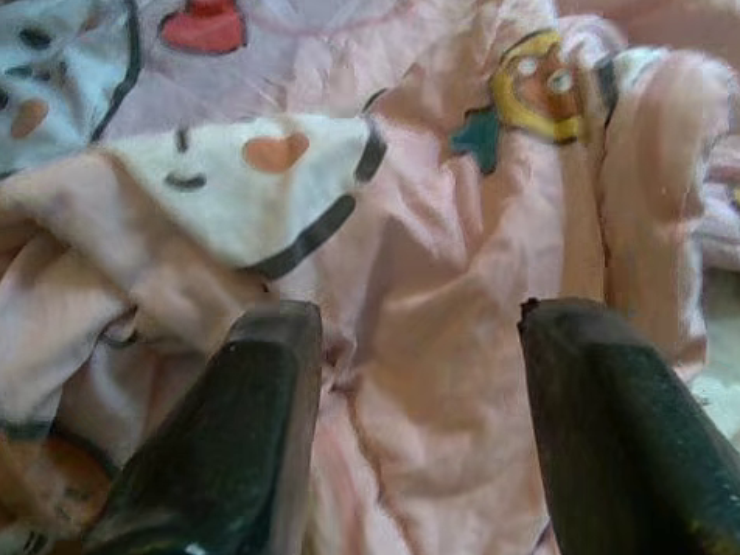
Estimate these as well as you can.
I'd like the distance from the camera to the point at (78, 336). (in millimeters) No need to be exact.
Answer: 286 millimetres.
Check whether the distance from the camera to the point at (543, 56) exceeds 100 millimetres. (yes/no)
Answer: Yes.
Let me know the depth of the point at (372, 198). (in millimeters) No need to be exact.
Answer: 295 millimetres.
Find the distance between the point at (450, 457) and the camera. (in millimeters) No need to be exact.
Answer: 278 millimetres.
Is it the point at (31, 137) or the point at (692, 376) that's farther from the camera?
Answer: The point at (31, 137).
